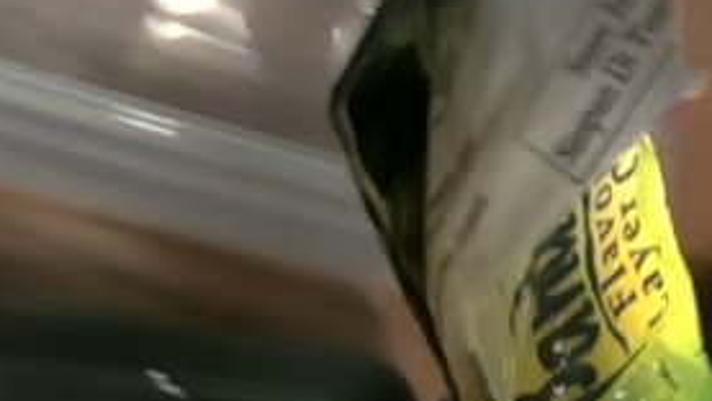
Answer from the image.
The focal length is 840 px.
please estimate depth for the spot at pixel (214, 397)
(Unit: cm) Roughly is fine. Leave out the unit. 29
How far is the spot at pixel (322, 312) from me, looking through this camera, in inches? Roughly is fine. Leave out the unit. 12
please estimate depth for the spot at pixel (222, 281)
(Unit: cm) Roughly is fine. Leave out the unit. 30
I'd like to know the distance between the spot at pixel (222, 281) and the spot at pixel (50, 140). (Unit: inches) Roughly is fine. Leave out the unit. 3
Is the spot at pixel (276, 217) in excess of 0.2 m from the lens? yes
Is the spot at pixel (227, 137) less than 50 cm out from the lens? yes
